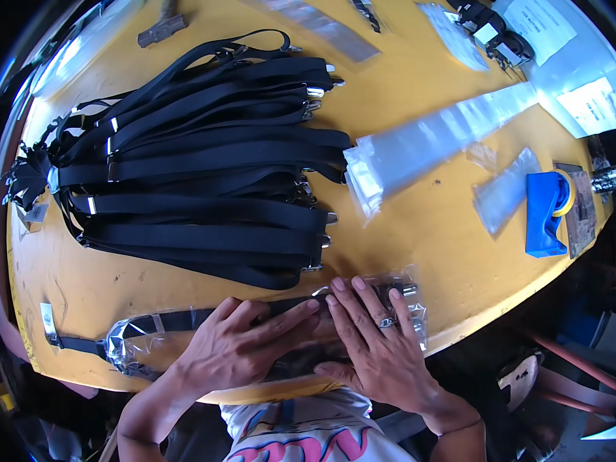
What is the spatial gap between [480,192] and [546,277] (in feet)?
1.143

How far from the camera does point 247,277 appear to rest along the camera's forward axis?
0.829 feet

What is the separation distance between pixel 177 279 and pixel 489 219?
0.456 meters

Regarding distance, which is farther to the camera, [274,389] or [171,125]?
[274,389]

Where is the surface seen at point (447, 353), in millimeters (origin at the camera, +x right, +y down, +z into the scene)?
(727, 643, 964)

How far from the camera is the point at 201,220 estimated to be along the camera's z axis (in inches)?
9.71

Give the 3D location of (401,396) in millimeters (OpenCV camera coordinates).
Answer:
(106, 192, 210)

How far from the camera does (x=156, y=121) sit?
241 millimetres

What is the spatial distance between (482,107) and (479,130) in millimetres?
66

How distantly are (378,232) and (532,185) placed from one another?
1.176 ft

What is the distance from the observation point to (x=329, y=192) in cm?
28.3

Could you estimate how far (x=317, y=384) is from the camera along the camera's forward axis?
295 millimetres

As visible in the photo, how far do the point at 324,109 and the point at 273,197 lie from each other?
0.145m

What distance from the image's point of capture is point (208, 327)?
0.730 ft

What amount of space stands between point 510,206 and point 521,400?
3.758ft

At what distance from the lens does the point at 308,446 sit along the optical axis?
21.6 cm

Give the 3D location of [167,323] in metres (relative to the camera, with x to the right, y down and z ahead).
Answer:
(-0.181, 0.113, 0.247)

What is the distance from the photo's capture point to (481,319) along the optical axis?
0.318 m

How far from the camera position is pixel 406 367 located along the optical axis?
0.719ft
